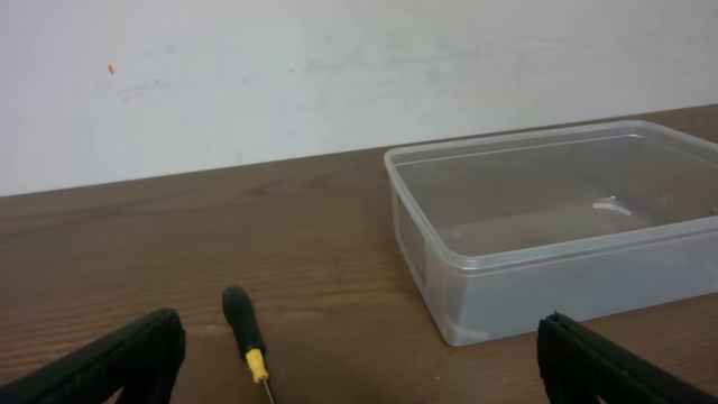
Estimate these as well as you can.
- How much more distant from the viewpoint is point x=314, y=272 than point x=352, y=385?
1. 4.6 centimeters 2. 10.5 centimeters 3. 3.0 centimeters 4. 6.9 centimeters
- 2.
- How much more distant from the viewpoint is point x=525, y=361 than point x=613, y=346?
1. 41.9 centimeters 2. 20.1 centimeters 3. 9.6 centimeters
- 2.
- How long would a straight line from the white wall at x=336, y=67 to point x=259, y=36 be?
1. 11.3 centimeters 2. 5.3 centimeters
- 1.
